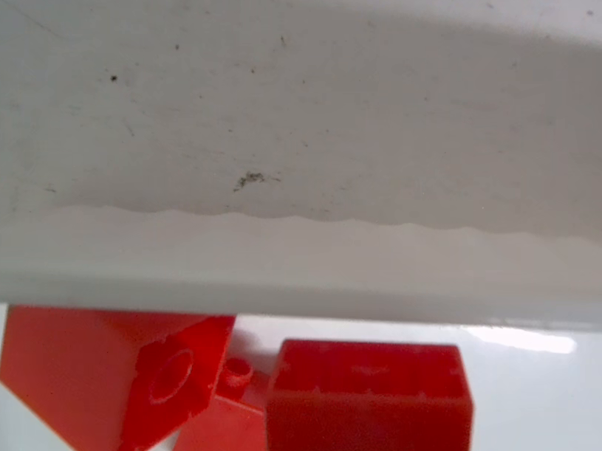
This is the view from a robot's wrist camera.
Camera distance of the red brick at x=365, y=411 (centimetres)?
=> 7.7
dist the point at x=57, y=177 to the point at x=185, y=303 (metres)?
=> 0.083
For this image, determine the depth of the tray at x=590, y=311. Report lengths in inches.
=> 2.9
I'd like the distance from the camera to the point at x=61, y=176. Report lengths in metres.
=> 0.143
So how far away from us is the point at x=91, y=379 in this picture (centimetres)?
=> 11.8
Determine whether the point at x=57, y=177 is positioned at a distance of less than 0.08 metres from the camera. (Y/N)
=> N.
